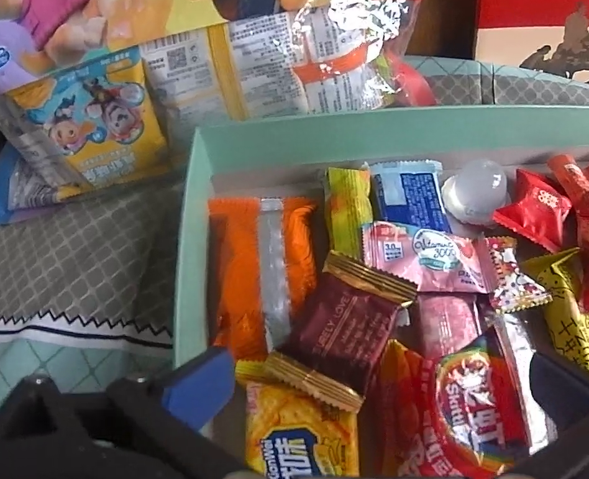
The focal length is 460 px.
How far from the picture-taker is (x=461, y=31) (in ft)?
1.17

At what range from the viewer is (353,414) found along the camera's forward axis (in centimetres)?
19.8

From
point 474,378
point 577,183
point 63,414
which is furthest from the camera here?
point 577,183

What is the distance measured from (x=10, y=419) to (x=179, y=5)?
0.24 metres

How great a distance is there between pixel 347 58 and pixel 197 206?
0.14 m

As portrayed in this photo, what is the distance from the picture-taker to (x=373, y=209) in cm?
28.3

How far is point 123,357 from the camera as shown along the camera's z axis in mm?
244

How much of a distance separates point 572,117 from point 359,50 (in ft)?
0.53

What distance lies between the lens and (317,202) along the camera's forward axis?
0.29 meters

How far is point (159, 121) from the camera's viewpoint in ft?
0.97

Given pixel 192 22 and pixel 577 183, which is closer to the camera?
pixel 192 22

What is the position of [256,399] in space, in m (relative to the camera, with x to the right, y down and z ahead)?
(-0.019, 0.073, 0.205)

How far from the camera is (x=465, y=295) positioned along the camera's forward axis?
0.786 ft

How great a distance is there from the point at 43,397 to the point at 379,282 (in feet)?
0.58

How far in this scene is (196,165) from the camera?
0.27 metres

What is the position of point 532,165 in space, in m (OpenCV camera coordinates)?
(0.177, -0.057, 0.310)

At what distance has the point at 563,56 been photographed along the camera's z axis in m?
0.35

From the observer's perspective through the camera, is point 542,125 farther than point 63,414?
Yes

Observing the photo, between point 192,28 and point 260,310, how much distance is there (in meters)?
0.17

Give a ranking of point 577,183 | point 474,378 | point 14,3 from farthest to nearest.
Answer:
1. point 577,183
2. point 14,3
3. point 474,378

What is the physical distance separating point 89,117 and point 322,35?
164 mm

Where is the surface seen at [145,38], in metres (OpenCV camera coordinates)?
(-0.095, -0.119, 0.253)

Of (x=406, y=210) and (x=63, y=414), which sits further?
(x=406, y=210)
